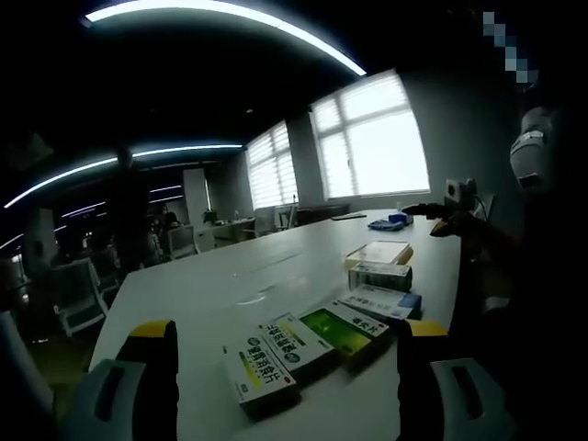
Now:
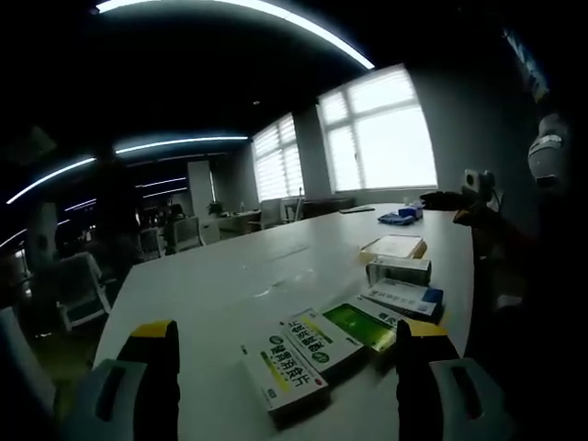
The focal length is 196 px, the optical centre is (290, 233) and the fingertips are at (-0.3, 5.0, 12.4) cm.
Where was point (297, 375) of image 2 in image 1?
[269, 373]
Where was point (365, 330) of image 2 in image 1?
[337, 334]
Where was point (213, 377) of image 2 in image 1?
[197, 374]
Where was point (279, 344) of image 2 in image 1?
[256, 345]
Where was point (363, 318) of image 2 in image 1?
[337, 322]
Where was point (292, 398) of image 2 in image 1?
[262, 393]
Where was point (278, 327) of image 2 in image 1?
[257, 330]
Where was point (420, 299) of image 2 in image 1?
[396, 304]
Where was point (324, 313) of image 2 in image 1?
[301, 318]
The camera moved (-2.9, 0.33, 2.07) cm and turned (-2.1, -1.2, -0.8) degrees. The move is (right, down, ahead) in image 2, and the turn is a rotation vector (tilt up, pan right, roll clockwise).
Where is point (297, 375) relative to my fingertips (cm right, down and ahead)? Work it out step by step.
In image 1: (269, 373)
Lens distortion: too large to triangulate
Depth by eye: about 15.9 cm
Right of the camera: about 0.6 cm
Down from the camera: about 14.3 cm
From the fingertips = (right, down, depth) - fingertips = (0.6, 14.3, 15.9) - (-0.3, 5.0, 12.4) = (0.9, 9.3, 3.5) cm
Is that point where the fingertips would close? no
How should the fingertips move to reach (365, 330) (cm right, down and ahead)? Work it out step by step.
In image 1: (337, 334)
Lens distortion: too large to triangulate
Depth by eye: about 21.1 cm
Right of the camera: about 9.3 cm
Down from the camera: about 12.1 cm
From the fingertips = (right, down, depth) - fingertips = (9.3, 12.1, 21.1) - (-0.3, 5.0, 12.4) = (9.6, 7.1, 8.7) cm
Is that point where the fingertips would close? no
